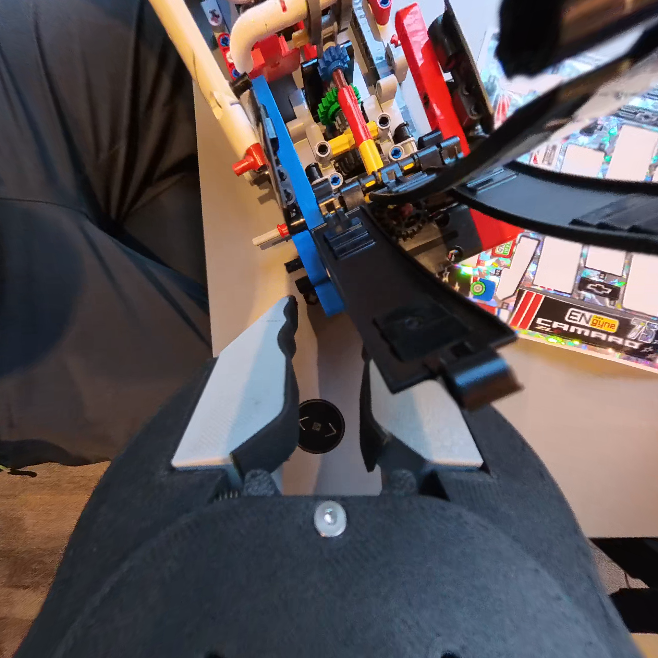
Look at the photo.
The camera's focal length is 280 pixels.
- Could you estimate how much farther the point at x=261, y=96 is from the camera than the point at x=146, y=476?
- About 6.0 cm
- Checking: how far is the point at x=78, y=49 from my camera right now?
- About 27.6 cm
- farther from camera: the point at x=300, y=271 or the point at x=2, y=198?
- The point at x=2, y=198
- How far into the scene is the point at x=489, y=450, counting from the camera?
- About 6.6 cm
- What's the distance to the point at x=482, y=297 from the camera position?
- About 16.4 cm
- Say how far the point at x=78, y=49 is from the point at x=482, y=297.
- About 44.5 cm
- Any idea how far the point at x=489, y=450 is from the point at x=2, y=198?
- About 43.7 cm
